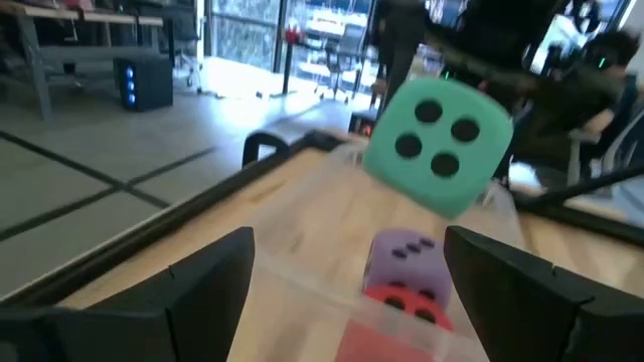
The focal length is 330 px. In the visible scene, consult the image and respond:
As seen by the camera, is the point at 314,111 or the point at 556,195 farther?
the point at 314,111

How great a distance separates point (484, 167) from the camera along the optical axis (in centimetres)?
20.2

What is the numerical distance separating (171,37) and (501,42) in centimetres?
452.7

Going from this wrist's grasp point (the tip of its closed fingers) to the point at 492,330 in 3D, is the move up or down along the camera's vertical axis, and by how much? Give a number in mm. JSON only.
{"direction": "down", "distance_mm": 18}

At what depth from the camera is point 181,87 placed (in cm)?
441.9

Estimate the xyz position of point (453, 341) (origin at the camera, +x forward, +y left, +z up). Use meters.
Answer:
(0.240, -0.096, -0.117)

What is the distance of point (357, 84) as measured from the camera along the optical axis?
15.940 feet

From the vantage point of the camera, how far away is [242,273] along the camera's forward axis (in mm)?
92

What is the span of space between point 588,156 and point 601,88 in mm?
2245

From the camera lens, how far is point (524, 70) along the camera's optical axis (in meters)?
0.244

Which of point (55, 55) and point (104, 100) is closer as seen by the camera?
point (55, 55)

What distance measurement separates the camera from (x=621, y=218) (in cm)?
67.2

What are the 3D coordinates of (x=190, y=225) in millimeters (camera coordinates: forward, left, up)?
(443, 182, -57)

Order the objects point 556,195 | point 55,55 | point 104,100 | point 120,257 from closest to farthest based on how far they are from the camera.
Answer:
point 120,257 → point 556,195 → point 55,55 → point 104,100

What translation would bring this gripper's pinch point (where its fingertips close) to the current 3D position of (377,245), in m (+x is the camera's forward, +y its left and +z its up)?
(0.229, -0.046, -0.045)

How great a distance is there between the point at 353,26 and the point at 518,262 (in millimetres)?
5023

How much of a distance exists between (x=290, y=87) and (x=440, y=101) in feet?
17.131

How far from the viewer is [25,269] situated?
53.43 inches

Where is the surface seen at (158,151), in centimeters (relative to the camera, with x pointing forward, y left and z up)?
(261.7, 133.8, 26.5)

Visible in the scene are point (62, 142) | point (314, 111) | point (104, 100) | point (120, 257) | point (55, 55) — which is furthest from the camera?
point (314, 111)

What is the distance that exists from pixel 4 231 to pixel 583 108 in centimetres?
216.3

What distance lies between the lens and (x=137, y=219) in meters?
1.789

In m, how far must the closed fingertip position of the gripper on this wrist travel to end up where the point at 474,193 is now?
0.128

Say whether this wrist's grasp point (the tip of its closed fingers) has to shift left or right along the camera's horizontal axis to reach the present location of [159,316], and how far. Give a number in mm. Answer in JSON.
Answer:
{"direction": "left", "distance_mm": 38}

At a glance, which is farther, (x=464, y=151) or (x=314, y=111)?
(x=314, y=111)

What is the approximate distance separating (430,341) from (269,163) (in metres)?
0.468

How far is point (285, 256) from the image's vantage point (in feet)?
1.374
